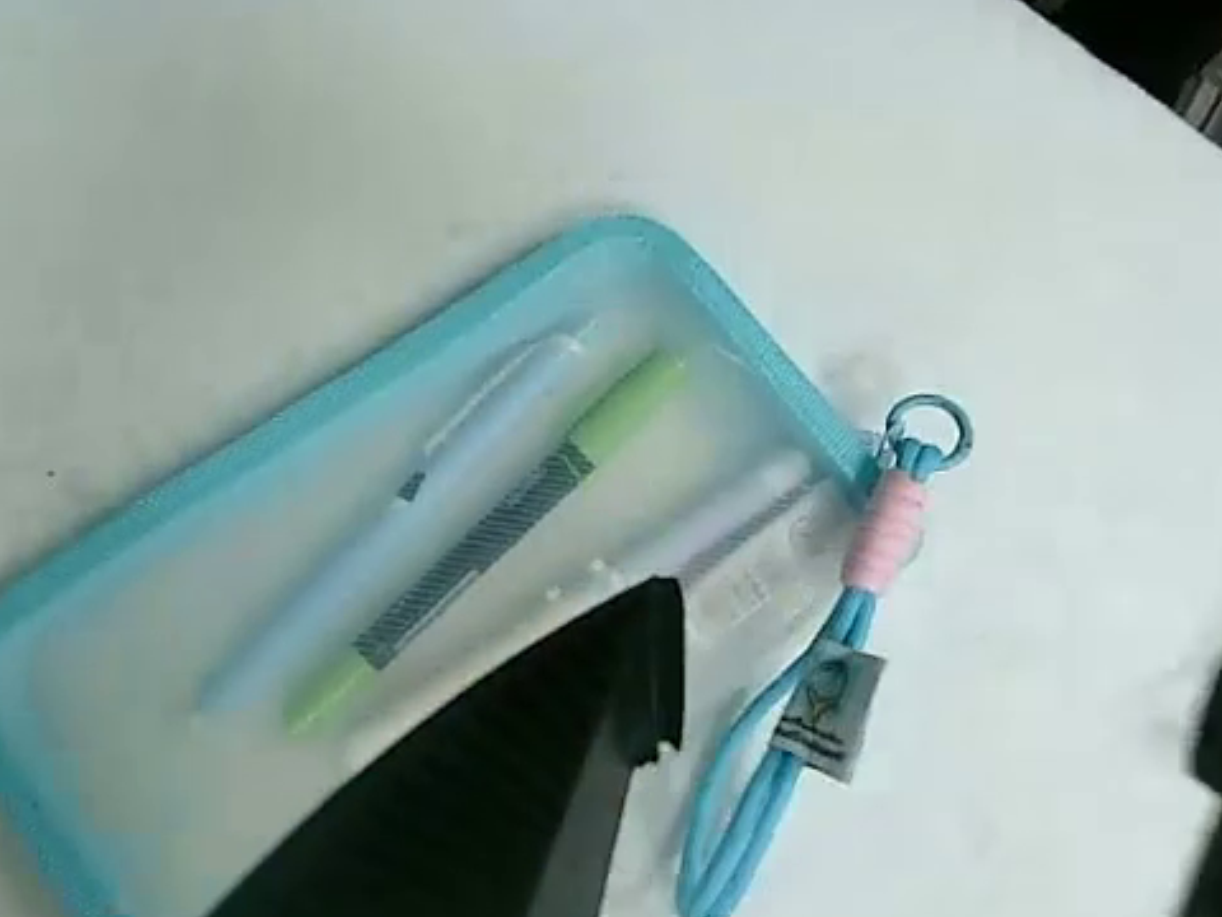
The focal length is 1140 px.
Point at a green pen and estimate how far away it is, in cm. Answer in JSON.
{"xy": [619, 413], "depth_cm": 32.4}
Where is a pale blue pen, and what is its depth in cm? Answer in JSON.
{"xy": [439, 490], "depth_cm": 31.0}
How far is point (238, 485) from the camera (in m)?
0.31
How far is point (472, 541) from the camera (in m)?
0.31
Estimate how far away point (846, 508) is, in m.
0.34
